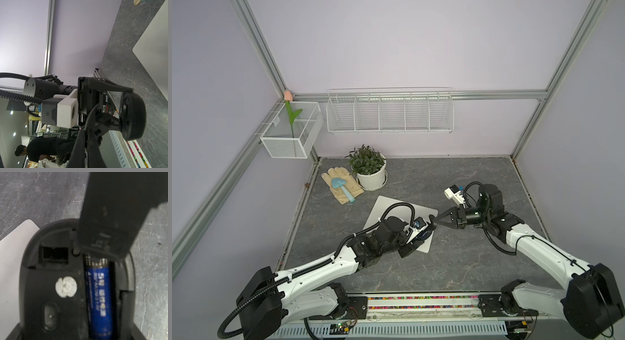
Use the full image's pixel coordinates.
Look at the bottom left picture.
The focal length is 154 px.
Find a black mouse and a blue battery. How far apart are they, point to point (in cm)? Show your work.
Black mouse: at (63, 298), depth ~ 6.9 cm
Blue battery: at (100, 298), depth ~ 6.9 cm
Offset across the image ~ 1.7 cm
Depth offset = 6.9 - 6.9 = 0.0 cm
Straight-line distance = sqrt(offset across the image**2 + depth offset**2) = sqrt(1.7**2 + 0.0**2) = 1.7 cm
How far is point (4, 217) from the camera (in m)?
0.327
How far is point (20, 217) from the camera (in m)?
0.322
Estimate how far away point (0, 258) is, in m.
0.284
